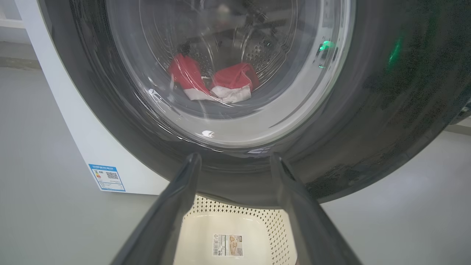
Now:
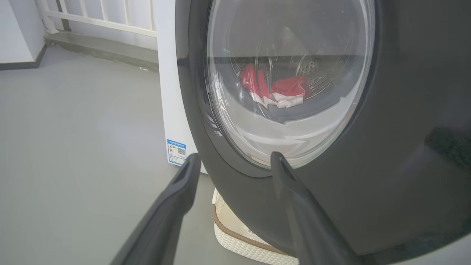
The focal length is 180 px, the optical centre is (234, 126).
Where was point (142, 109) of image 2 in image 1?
[64, 125]
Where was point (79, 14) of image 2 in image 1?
out of view
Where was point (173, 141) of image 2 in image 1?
[97, 166]
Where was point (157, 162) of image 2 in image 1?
[86, 192]
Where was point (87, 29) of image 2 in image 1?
out of view
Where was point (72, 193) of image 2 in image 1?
out of view
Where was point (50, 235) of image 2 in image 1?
out of view
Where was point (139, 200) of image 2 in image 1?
[64, 250]
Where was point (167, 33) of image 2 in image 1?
[40, 20]
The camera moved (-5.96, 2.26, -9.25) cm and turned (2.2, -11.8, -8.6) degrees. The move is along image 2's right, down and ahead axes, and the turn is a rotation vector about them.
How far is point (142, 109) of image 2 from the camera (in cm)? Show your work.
In image 1: (64, 125)
Lens distortion: too large to triangulate
Depth ≈ 96.5 cm
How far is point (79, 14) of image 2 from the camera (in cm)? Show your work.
In image 1: out of view, so can't triangulate
Depth ≈ 118.9 cm
